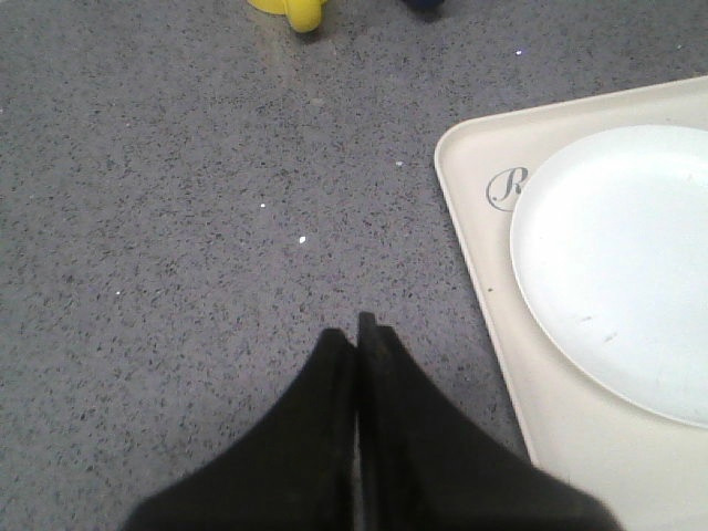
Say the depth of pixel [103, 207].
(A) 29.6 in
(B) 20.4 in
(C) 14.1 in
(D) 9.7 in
(C)
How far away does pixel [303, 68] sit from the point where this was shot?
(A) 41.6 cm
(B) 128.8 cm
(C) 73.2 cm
(A)
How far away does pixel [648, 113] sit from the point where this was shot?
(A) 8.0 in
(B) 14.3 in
(B)
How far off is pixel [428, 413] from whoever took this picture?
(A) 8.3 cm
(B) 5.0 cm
(A)
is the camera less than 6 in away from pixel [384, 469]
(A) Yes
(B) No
(A)
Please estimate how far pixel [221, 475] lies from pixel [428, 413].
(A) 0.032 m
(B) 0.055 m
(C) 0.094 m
(A)
